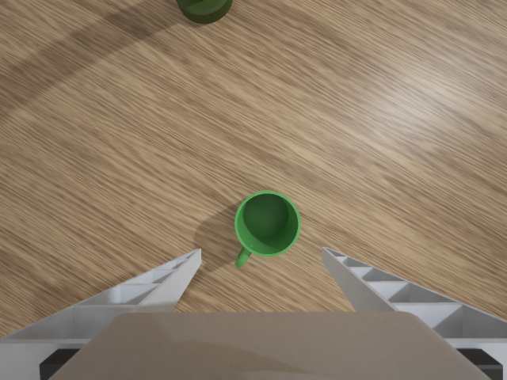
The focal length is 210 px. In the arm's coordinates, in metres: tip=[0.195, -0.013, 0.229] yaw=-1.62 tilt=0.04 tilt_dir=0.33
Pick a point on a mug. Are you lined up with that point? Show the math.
Mug: pixel (266, 226)
Going straight down, the gripper lands at: (261, 221)
Error right in the image ≈ 0.007 m
Error up in the image ≈ -0.008 m
Image right, in the arm's axes = (cos(yaw), sin(yaw)) = (cos(-1.62), sin(-1.62)) = (-0.049, -0.999)
Image up, in the arm's axes = (-sin(yaw), cos(yaw)) = (0.999, -0.049)
Move = error right × image right + error up × image up = 0.007 × (-0.049, -0.999) + (-0.008) × (0.999, -0.049) = (-0.008, -0.007) m
Target = tip + move = (0.195, -0.013) + (-0.008, -0.007) = (0.187, -0.020) m
Length of the move = √((-0.008)² + (-0.007)²) = 0.011 m
Lined up (within 0.02 m)? 0.011 < 0.02, so yes
